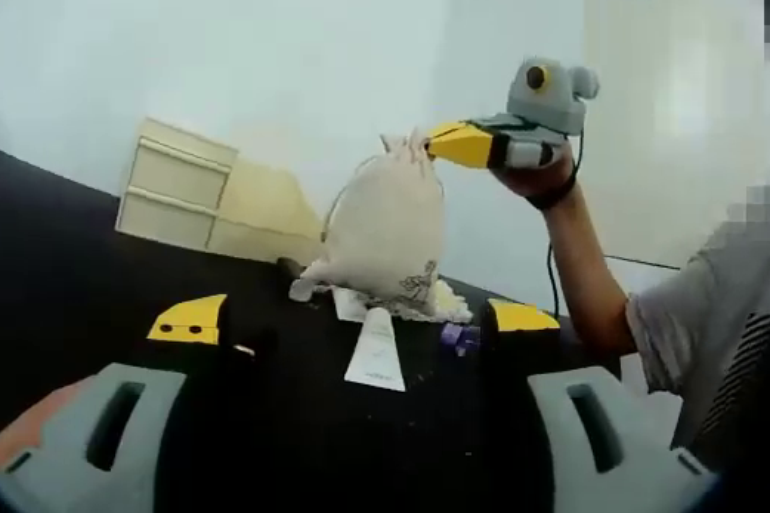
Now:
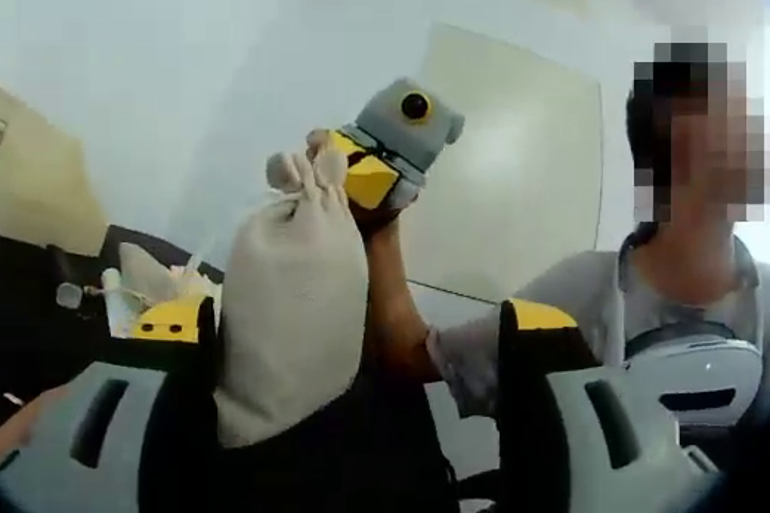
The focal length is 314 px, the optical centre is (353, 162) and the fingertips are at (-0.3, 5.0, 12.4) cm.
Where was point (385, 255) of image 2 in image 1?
[571, 226]
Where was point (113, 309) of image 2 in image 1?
[339, 300]
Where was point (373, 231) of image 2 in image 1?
[551, 203]
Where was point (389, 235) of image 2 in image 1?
[573, 206]
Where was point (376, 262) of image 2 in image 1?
[562, 233]
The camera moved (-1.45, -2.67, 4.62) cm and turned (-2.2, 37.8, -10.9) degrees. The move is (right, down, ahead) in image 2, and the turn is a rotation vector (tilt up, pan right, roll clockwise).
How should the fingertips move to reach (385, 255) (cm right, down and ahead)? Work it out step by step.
In image 1: (571, 226)
Lens distortion: too large to triangulate
Depth by eye ≈ 33.2 cm
Right of the camera ≈ 3.5 cm
Down from the camera ≈ 10.2 cm
From the fingertips = (right, down, depth) - fingertips = (3.5, 10.2, 33.2) - (-0.3, 5.0, 12.4) = (3.8, 5.2, 20.8) cm
Between the fingers? no
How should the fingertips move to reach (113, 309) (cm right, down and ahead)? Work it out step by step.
In image 1: (339, 300)
Lens distortion: too large to triangulate
Depth by eye ≈ 21.3 cm
Right of the camera ≈ -23.5 cm
Down from the camera ≈ 14.5 cm
From the fingertips = (right, down, depth) - fingertips = (-23.5, 14.5, 21.3) - (-0.3, 5.0, 12.4) = (-23.2, 9.5, 8.9) cm
Between the fingers? no
